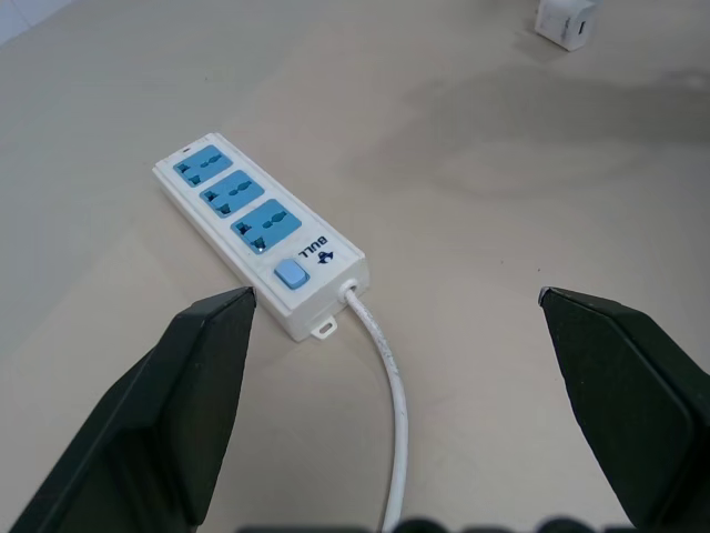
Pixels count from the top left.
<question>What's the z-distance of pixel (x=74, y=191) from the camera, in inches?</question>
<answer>around 13.6 in</answer>
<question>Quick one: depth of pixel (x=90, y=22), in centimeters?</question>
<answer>around 51.4 cm</answer>
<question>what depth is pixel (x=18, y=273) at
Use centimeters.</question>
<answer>around 30.3 cm</answer>
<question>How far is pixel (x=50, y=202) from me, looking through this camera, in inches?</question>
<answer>around 13.4 in</answer>
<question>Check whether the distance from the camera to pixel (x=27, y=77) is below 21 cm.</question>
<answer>no</answer>
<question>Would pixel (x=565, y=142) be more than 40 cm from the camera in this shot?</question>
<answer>no</answer>
